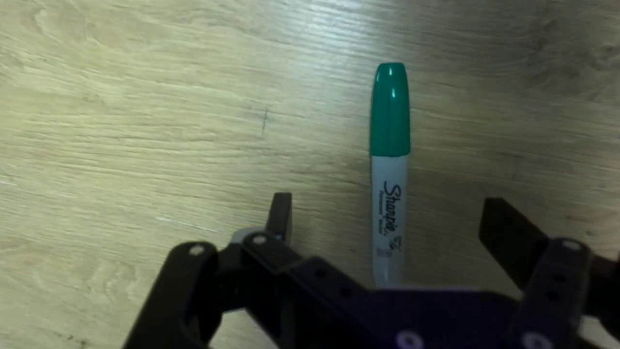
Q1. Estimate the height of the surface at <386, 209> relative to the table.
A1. about 1.7 cm

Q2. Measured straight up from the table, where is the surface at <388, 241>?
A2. about 1.7 cm

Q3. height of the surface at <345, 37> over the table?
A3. about 0.0 cm

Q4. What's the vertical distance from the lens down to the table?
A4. about 21.9 cm

